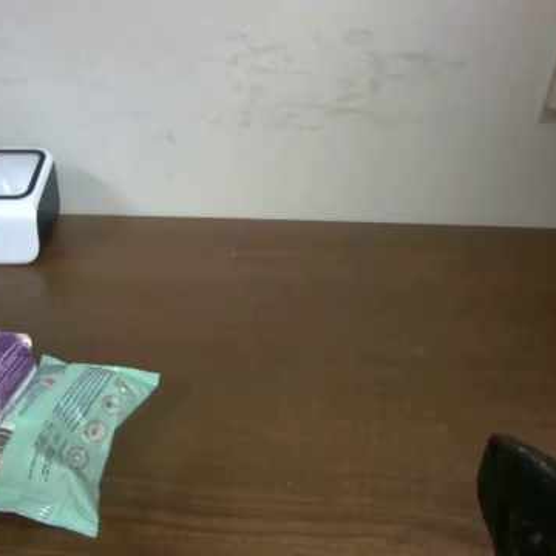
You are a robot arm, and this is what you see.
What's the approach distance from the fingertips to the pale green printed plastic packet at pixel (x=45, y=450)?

That'd be 126 millimeters.

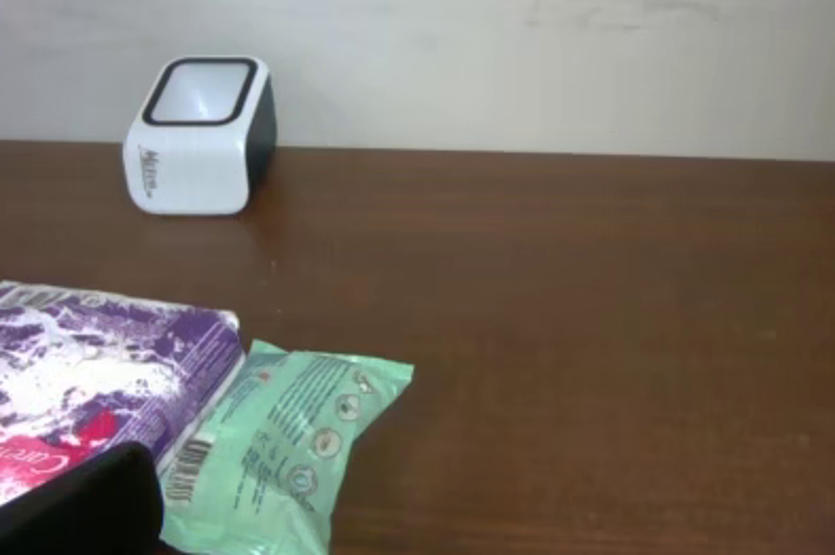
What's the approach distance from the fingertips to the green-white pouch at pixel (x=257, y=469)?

That'd be 126 millimeters.

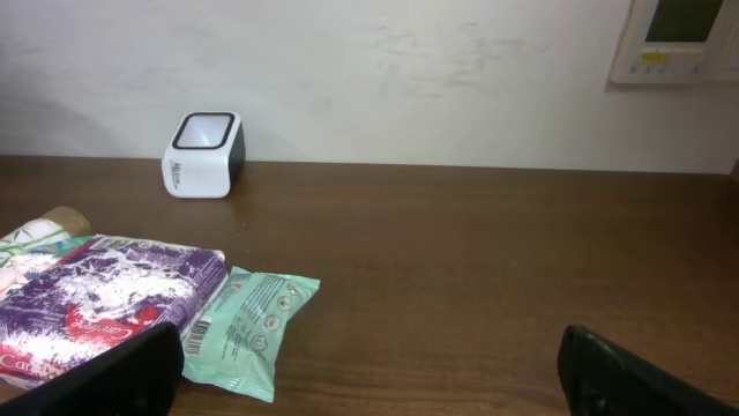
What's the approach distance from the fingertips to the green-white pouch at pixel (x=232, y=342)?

That'd be 122 millimeters.

